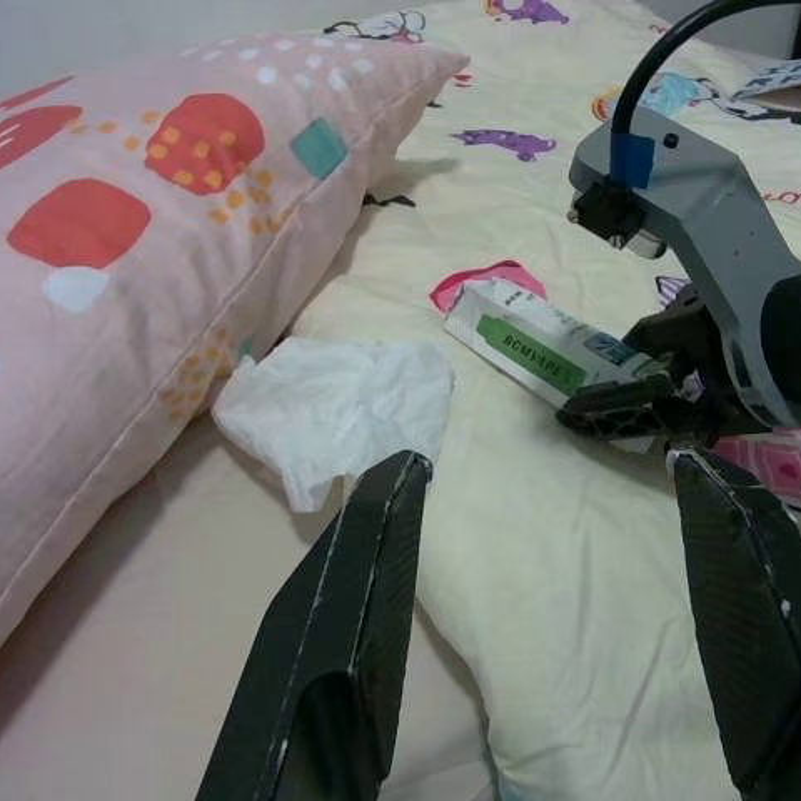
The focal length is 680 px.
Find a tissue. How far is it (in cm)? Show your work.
Position in the image: (322, 409)
Endpoints: (242, 449), (449, 365)
Size in the image = √((449 - 242)² + (449 - 365)²) = 223 px
True size ≈ 11.0 cm
Distance from the camera = focal length · true size / size in the image = 680 · 11.0 / 223 = 33.5 cm
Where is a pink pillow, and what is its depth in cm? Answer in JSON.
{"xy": [156, 209], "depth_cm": 32.9}
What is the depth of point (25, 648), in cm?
29.7
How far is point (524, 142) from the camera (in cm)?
65.7
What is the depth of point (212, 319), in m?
0.333
